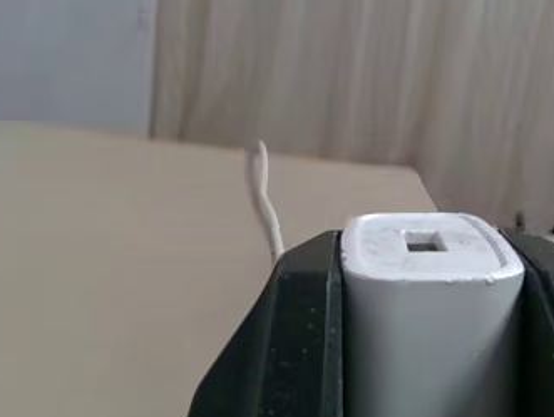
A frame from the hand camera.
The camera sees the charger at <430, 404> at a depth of 7.6 centimeters.
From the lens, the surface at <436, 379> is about 7.5 centimeters away.
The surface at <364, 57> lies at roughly 163.0 centimeters from the camera.
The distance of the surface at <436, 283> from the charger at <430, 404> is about 1.5 centimeters.
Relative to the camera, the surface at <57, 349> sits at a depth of 36.3 centimeters.
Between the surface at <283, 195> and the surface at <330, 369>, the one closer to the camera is the surface at <330, 369>.
